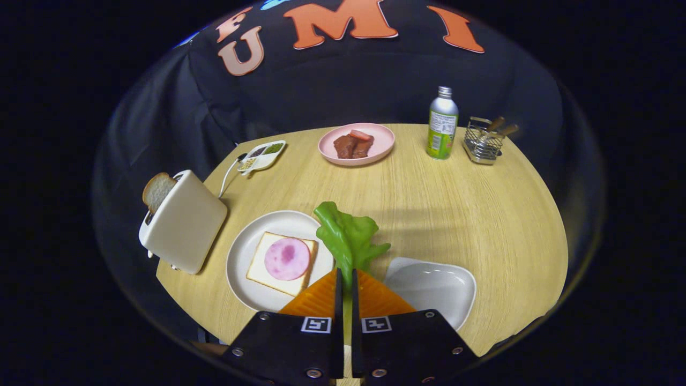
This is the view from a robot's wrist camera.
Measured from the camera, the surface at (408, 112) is 53 centimetres away.
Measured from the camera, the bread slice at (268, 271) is 22 centimetres away.
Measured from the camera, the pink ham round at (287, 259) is 23 centimetres away.
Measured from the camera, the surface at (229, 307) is 21 centimetres away.
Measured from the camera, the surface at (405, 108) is 52 centimetres away.
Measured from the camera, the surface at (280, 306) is 20 centimetres away.
